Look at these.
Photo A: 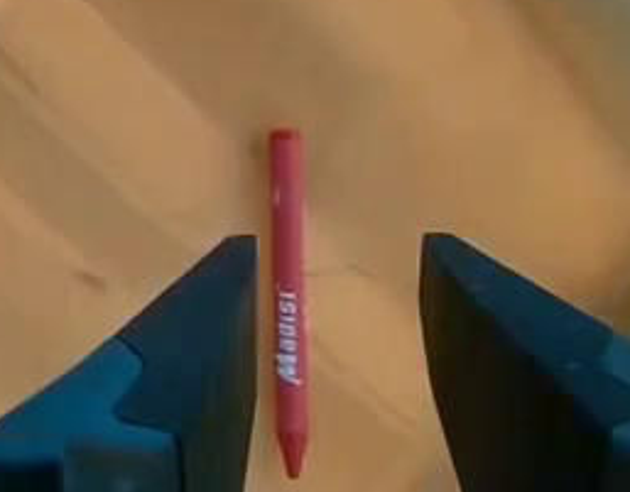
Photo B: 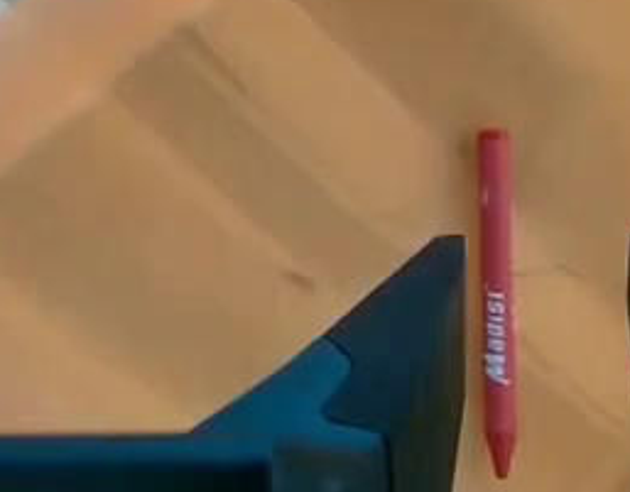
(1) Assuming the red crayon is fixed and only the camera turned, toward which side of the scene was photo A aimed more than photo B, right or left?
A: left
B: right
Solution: B
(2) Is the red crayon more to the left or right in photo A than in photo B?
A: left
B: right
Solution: A
